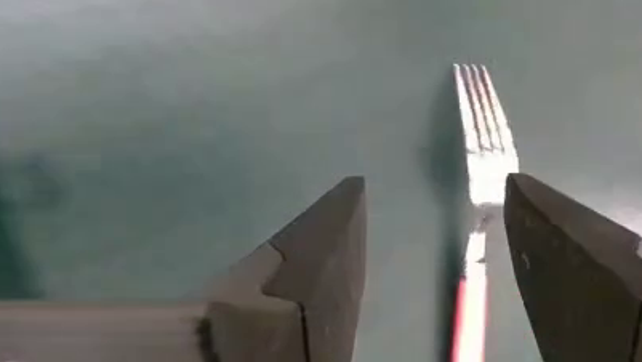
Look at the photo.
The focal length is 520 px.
Query: Is the fork within 0.028 m of the gripper's line of approach?
A. No
B. Yes
Result: A
Query: Quick check: fingertips to the fork, along the approach axis, how far?
A. 0.086 m
B. 0.131 m
Result: B
